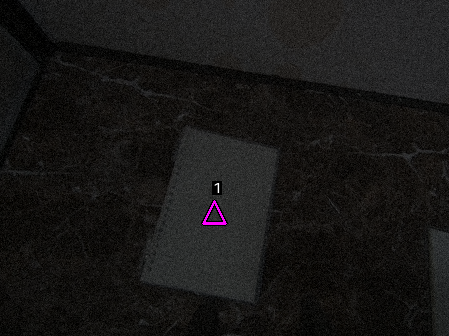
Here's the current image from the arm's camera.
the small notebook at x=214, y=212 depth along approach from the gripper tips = 8.5 in
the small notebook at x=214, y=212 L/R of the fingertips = left
